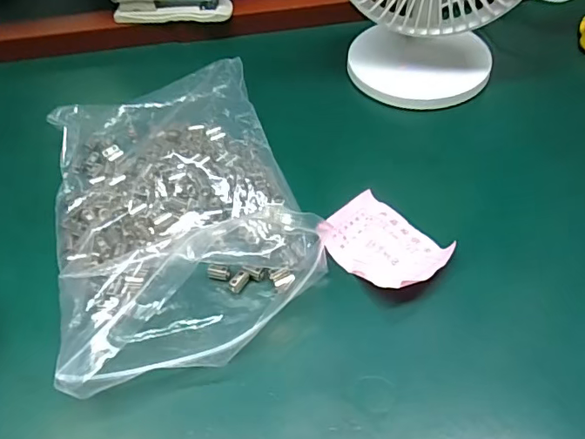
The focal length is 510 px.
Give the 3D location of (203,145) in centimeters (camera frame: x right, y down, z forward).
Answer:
(-7.7, -6.4, 44.1)

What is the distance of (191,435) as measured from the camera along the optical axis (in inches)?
11.66

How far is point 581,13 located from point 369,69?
0.783ft

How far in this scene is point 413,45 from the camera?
19.78 inches

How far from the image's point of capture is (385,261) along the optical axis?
13.97 inches

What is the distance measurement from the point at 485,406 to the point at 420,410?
0.040 m

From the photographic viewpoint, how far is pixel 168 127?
0.460 meters

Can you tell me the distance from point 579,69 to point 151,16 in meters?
0.447

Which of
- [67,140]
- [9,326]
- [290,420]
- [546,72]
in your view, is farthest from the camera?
[546,72]

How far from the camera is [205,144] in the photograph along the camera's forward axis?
442mm

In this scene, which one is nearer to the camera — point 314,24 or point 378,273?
point 378,273

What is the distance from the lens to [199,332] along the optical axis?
335mm

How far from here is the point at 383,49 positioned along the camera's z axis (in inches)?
19.96

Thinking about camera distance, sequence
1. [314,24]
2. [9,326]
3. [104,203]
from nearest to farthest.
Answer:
[9,326] → [104,203] → [314,24]

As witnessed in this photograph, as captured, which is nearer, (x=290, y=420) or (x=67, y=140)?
(x=290, y=420)

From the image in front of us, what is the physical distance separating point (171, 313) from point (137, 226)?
0.246 feet

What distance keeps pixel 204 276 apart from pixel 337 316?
9.8cm

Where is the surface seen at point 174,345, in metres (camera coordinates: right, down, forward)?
(-0.076, 0.081, 0.329)

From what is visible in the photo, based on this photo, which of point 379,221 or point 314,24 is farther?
point 314,24

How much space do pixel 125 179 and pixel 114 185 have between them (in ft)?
0.036

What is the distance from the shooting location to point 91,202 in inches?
15.38

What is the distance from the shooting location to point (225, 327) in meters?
0.336

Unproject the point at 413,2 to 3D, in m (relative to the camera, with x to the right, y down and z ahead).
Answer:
(0.102, -0.184, 0.432)
